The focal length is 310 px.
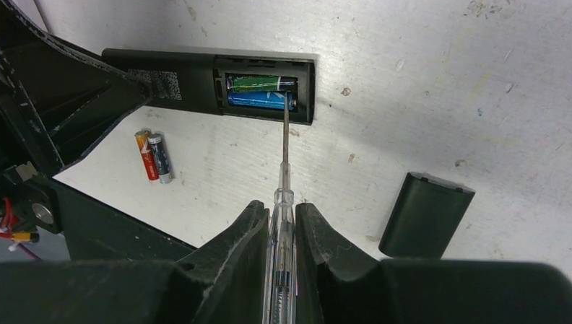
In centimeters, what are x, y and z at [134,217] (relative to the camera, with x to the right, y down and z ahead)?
(-15.6, 5.8, 32.3)

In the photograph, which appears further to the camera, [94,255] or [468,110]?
[94,255]

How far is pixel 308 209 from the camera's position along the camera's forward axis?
12.1cm

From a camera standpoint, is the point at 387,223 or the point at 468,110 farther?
the point at 387,223

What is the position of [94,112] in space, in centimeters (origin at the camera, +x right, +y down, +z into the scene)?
(-11.0, -2.9, 17.9)

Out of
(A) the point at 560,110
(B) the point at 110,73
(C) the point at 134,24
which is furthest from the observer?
(C) the point at 134,24

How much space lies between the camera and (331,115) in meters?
0.194

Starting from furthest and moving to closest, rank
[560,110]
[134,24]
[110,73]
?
[134,24] > [110,73] > [560,110]

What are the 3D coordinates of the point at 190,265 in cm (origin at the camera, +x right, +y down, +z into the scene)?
(-2.1, 2.3, 6.8)

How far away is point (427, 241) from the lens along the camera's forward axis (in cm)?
20.3

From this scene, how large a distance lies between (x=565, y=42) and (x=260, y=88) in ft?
0.490

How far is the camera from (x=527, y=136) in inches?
6.35

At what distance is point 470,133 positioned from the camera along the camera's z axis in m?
0.171

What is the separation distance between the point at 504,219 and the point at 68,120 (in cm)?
25.4

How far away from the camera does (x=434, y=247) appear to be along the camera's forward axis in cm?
20.3

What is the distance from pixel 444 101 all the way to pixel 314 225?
0.374 ft

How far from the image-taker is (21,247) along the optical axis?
0.442 meters

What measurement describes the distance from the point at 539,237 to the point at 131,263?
22.8 cm

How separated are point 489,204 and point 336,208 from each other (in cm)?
9.5

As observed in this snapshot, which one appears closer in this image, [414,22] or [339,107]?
[414,22]

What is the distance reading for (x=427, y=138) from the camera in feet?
0.591

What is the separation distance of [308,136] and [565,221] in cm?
15.6

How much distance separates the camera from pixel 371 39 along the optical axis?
0.167 meters
